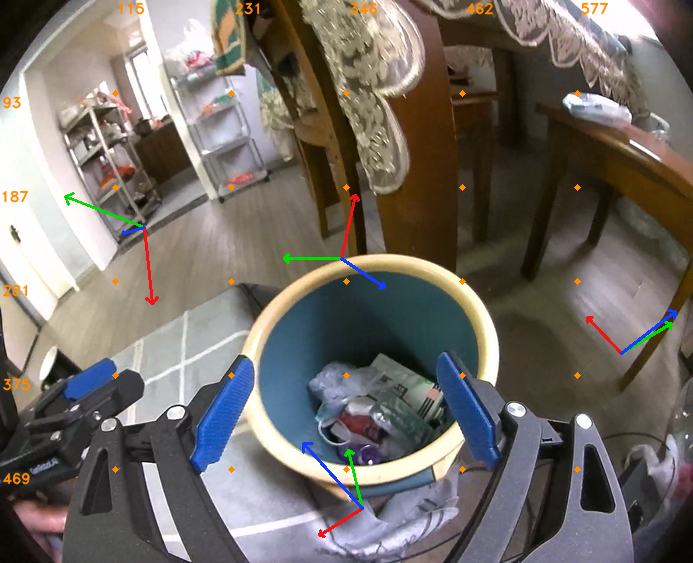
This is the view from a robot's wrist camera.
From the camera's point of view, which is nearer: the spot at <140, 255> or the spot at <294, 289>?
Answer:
The spot at <294, 289>, I think.
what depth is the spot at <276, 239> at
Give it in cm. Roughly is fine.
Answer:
Looks like 95cm.
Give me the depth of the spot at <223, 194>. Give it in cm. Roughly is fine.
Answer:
Close to 143cm.
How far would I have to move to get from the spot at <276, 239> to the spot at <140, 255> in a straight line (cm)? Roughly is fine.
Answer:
Close to 110cm.
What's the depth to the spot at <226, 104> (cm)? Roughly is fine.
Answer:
Roughly 109cm from the viewpoint.
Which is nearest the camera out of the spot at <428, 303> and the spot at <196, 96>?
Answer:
Going with the spot at <428, 303>.
